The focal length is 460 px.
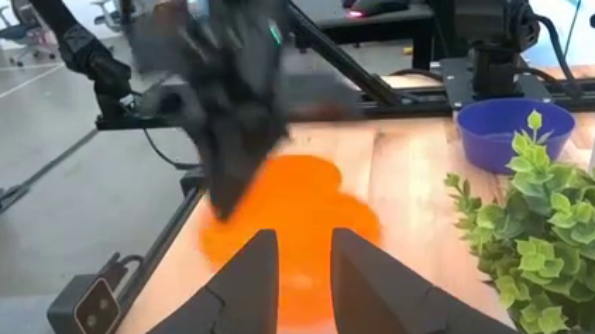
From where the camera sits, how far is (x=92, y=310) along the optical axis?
34.9 cm

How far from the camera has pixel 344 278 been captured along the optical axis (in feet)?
0.315

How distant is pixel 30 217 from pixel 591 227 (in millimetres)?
2451

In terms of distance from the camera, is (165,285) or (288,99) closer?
(288,99)

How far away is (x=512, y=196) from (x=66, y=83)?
15.206 feet

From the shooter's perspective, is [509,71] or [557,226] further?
[509,71]

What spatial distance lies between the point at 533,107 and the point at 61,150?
2919 mm

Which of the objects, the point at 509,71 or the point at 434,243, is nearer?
the point at 434,243

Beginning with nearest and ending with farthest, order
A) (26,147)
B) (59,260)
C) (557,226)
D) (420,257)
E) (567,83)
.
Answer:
(557,226) → (420,257) → (567,83) → (59,260) → (26,147)

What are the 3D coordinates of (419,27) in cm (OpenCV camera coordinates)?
(25.9, -30.0, 100.9)

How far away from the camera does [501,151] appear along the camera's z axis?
503 mm

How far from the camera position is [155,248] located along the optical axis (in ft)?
1.546

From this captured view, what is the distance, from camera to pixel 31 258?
187.2 centimetres

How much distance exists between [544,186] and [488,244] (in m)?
0.065

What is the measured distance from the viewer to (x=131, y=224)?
2.002m

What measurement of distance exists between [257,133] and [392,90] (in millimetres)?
418

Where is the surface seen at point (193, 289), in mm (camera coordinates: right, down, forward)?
(-96, 113, 415)

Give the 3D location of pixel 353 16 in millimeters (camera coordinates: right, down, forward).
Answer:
(121, -334, 1030)

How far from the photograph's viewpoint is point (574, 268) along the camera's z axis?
0.224 m

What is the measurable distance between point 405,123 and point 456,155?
0.112m

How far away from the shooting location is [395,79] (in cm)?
80.4

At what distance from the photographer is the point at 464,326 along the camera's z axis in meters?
0.065

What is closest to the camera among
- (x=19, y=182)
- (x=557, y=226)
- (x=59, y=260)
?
(x=557, y=226)
